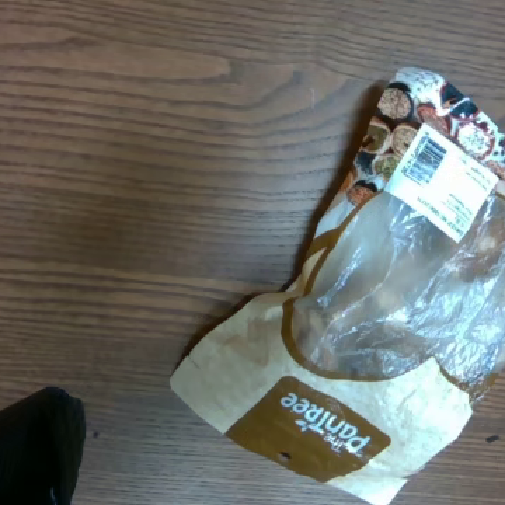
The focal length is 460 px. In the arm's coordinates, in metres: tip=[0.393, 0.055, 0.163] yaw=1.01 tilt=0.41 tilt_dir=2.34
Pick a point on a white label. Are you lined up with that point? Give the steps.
White label: at (441, 181)
Where the gripper would land: (264, 297)
Error right in the picture ≈ 0.082 m
Error up in the picture ≈ 0.062 m
Picture right, in the arm's axes = (cos(yaw), sin(yaw)) = (cos(1.01), sin(1.01)) = (0.532, 0.847)
Picture up, in the arm's axes = (-sin(yaw), cos(yaw)) = (-0.847, 0.532)
Move = error right × picture right + error up × picture up = 0.082 × (0.532, 0.847) + 0.062 × (-0.847, 0.532) = (-0.009, 0.102) m
Target = tip + move = (0.393, 0.055) + (-0.009, 0.102) = (0.384, 0.157) m
Distance to move = √((-0.009)² + 0.102²) = 0.102 m
Lined up (within 0.02 m)? 0.102 ≥ 0.02, so no
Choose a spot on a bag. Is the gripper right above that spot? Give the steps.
Bag: at (338, 378)
Where the gripper would land: (264, 297)
Error right in the picture ≈ 0.035 m
Error up in the picture ≈ -0.033 m
Picture right, in the arm's axes = (cos(yaw), sin(yaw)) = (cos(1.01), sin(1.01)) = (0.532, 0.847)
Picture up, in the arm's axes = (-sin(yaw), cos(yaw)) = (-0.847, 0.532)
Move = error right × picture right + error up × picture up = 0.035 × (0.532, 0.847) + (-0.033) × (-0.847, 0.532) = (0.047, 0.012) m
Target = tip + move = (0.393, 0.055) + (0.047, 0.012) = (0.440, 0.067) m
Distance to move = √(0.047² + 0.012²) = 0.049 m
Lined up (within 0.02 m)? 0.049 ≥ 0.02, so no
